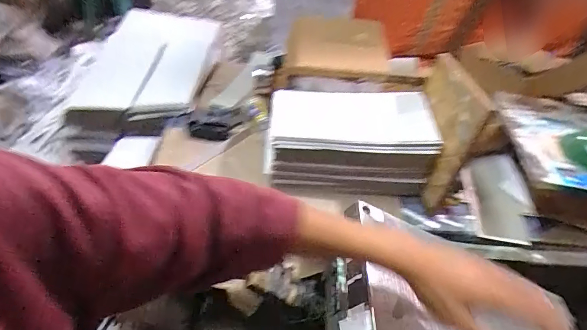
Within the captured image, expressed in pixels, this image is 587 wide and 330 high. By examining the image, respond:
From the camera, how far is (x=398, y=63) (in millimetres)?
1356

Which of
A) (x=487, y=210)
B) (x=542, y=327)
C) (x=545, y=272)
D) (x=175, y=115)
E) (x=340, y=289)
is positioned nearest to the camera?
(x=542, y=327)

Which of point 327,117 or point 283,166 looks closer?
point 283,166

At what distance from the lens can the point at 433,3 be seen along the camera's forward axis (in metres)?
2.251

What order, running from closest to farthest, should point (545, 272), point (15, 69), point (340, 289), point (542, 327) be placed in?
point (542, 327)
point (340, 289)
point (545, 272)
point (15, 69)

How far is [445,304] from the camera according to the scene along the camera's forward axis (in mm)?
353

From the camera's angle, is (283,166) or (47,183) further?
(283,166)

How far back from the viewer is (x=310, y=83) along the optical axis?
86.9cm

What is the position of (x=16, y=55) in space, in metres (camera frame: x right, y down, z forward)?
(-1.629, -0.645, 2.030)

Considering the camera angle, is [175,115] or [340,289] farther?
[175,115]

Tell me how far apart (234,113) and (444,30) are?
199.3 cm

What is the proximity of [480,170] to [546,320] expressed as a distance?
603 millimetres

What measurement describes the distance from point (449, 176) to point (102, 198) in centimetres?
65.7

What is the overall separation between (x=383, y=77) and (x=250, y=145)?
379 millimetres

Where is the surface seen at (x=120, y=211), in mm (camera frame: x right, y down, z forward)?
(-138, 37, 275)

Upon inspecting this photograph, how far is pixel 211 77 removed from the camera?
1156 mm

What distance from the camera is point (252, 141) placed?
900 mm

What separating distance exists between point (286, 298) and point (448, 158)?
0.444 m

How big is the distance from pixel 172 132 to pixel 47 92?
59.76 inches

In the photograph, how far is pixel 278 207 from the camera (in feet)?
1.207

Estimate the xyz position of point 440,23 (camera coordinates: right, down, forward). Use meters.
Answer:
(0.972, -0.934, 2.276)

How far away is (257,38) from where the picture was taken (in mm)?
2608

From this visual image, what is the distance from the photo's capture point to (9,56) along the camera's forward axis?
2018mm
